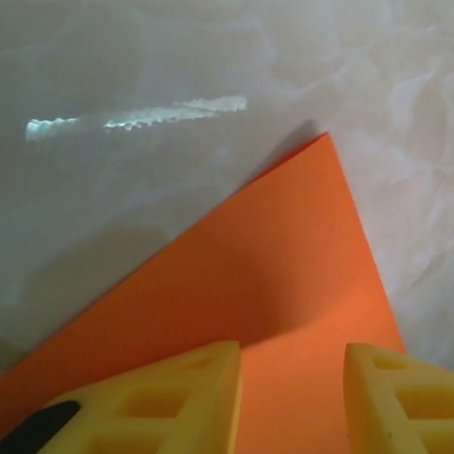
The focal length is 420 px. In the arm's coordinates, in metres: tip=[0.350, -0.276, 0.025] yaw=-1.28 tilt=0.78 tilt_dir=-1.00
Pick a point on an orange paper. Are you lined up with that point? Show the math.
Orange paper: at (273, 274)
Spot straight below the gripper: (273, 349)
Gap right in the image ≈ 0.001 m
Gap up in the image ≈ 0.020 m
Image right, in the arm's axes = (cos(yaw), sin(yaw)) = (cos(-1.28), sin(-1.28)) = (0.287, -0.958)
Image up, in the arm's axes = (-sin(yaw), cos(yaw)) = (0.958, 0.287)
Move = gap right · image right + gap up · image up = 0.001 · (0.287, -0.958) + 0.020 · (0.958, 0.287) = (0.019, 0.005) m
Goal = tip + move = (0.350, -0.276) + (0.019, 0.005) = (0.369, -0.271) m
Length of the move = √(0.019² + 0.005²) = 0.01965 m
Lined up (within 0.02 m)? 0.01965 < 0.02, so yes
